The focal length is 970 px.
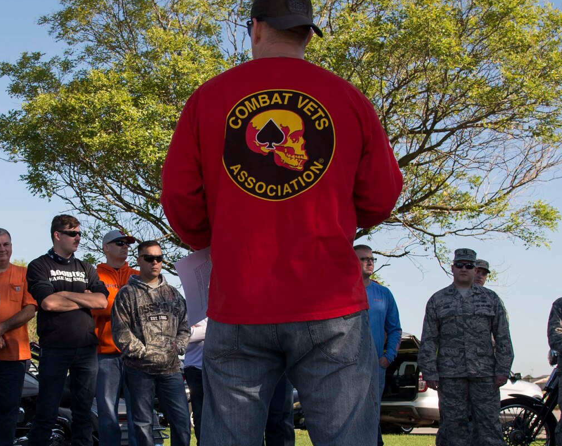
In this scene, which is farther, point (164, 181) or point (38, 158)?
point (38, 158)

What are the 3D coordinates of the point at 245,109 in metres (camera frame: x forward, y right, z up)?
(3.42, -0.13, 0.40)

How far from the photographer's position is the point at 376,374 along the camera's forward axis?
339 cm

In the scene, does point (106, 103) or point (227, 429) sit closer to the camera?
point (227, 429)

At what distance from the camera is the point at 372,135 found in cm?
348

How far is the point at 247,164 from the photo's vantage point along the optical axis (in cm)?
337

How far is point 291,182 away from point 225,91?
16.8 inches

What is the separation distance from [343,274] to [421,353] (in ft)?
19.7

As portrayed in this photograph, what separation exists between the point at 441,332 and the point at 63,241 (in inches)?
140

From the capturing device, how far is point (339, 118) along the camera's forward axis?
134 inches

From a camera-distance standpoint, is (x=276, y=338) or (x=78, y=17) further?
(x=78, y=17)

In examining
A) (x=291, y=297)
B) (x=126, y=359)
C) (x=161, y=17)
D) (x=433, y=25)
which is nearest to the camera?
(x=291, y=297)

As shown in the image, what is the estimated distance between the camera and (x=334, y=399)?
3.29m

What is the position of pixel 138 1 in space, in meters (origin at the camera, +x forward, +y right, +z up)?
(24.89, -3.64, 5.67)

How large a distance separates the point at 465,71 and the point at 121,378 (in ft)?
48.5

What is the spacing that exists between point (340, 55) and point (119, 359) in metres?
13.8

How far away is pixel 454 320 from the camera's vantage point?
8.85m

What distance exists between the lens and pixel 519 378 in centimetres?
1110

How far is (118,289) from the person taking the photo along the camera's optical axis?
873 centimetres

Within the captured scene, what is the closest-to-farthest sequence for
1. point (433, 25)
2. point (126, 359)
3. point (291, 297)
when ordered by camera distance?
1. point (291, 297)
2. point (126, 359)
3. point (433, 25)

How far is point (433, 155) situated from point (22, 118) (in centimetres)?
1008

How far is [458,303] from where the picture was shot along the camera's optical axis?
29.2 ft

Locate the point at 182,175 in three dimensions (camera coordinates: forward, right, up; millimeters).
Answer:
(3470, -353, 170)
